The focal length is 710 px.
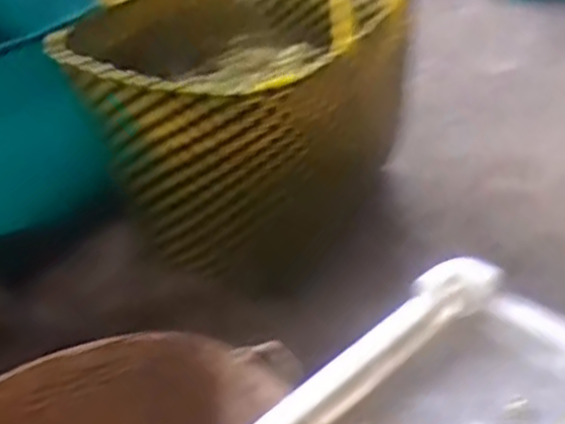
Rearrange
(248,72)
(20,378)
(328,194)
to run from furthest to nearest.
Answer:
(248,72) > (328,194) > (20,378)

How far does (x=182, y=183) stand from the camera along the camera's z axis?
116.3 cm

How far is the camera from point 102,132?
1.180 meters

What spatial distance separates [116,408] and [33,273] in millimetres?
439

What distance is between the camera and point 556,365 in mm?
684

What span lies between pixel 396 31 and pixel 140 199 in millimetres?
521

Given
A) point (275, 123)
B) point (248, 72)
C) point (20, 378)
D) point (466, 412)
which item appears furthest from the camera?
point (248, 72)

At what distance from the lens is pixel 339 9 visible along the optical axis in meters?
1.094

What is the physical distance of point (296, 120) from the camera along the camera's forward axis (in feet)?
3.562

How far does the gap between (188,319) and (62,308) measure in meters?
0.235

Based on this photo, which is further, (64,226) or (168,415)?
(64,226)

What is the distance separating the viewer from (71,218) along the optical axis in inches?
54.31

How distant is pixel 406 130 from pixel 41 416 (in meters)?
0.976

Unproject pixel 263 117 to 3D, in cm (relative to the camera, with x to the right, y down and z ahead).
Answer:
(-2.6, -13.5, 103.9)

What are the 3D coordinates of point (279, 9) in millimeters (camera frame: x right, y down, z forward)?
(-3, -410, 1495)

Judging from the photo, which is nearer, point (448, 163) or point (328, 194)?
point (328, 194)

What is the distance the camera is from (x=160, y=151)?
1.120 m

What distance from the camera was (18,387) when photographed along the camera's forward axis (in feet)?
3.146

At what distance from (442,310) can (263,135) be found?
1.422 ft

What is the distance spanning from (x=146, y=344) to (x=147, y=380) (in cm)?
5.6

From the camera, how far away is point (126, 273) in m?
1.374

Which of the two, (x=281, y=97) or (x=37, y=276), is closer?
(x=281, y=97)

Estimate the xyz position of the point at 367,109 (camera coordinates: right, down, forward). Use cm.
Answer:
(15.2, -18.2, 127.1)
